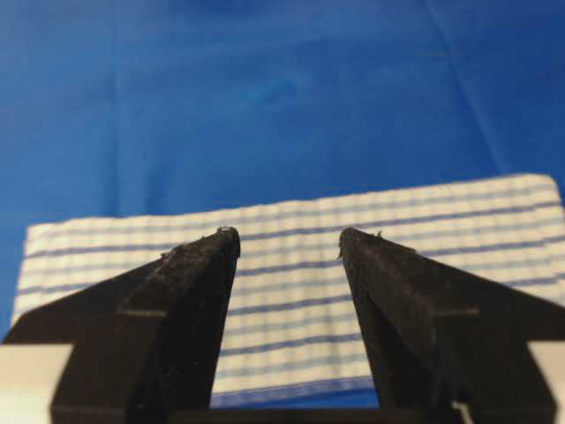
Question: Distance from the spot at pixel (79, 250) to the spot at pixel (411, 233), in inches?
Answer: 8.8 inches.

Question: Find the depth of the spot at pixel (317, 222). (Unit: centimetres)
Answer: 38.8 centimetres.

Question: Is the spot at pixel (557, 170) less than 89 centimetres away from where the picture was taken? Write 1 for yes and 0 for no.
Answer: 1

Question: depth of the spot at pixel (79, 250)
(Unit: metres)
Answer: 0.390 metres.

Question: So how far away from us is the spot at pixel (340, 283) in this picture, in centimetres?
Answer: 36.2 centimetres.

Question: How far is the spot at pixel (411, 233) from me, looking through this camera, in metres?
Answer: 0.377 metres.

